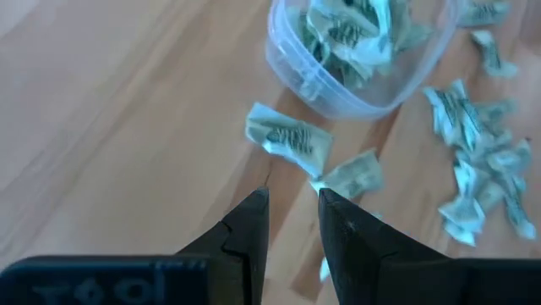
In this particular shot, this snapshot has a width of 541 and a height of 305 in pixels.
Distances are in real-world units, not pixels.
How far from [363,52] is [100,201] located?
172 millimetres

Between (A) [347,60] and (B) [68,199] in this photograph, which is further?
(A) [347,60]

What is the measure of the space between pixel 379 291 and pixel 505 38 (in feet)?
1.118

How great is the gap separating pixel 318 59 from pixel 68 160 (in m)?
0.148

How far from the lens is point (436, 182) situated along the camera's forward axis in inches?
8.59

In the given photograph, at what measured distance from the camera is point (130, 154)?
0.146 metres

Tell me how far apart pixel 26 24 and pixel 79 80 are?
0.036 metres

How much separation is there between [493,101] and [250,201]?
0.280m

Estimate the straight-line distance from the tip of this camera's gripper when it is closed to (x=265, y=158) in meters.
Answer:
0.066

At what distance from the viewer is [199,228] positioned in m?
0.153

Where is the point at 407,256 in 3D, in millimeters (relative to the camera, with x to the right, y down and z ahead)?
(29, 22, 58)

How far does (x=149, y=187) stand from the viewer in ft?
0.482

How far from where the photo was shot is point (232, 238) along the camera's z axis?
6.6 cm

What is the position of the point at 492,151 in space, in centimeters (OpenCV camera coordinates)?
(18.3, -0.3, 22.5)

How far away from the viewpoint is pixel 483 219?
0.679 ft

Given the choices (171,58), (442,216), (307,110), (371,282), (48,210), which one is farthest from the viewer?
(442,216)

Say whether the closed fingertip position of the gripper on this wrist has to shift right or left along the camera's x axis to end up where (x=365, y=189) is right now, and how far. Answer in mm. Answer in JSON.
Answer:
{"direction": "right", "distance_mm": 55}

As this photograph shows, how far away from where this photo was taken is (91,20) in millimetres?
148

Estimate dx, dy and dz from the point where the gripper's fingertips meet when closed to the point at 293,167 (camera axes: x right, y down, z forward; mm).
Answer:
(4, -11, 68)

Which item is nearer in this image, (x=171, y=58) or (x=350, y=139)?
(x=171, y=58)

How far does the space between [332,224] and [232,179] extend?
0.284ft

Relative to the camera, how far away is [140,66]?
154mm

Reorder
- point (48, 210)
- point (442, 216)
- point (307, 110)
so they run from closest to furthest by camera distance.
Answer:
point (48, 210) → point (307, 110) → point (442, 216)

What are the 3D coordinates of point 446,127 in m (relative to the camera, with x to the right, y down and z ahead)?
(0.138, -0.022, 0.215)

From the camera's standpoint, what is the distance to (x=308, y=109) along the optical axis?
0.187 meters

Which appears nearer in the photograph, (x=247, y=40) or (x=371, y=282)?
(x=371, y=282)

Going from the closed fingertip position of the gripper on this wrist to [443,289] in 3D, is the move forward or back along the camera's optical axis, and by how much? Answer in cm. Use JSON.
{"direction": "back", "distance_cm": 6.8}
